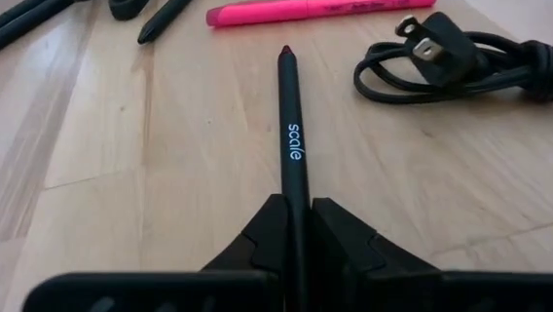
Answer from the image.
i need the depth for the surface at (238, 154)
Use cm. Approximately 12.4 cm
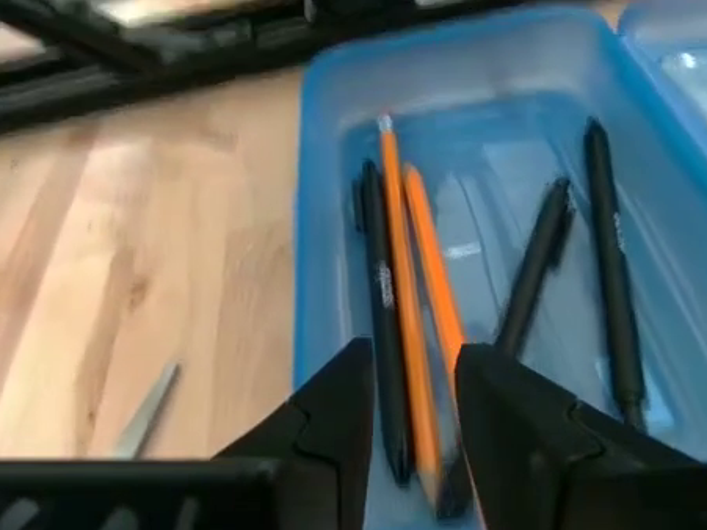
i need the depth for the surface at (583, 510)
Use cm. Approximately 5.5 cm
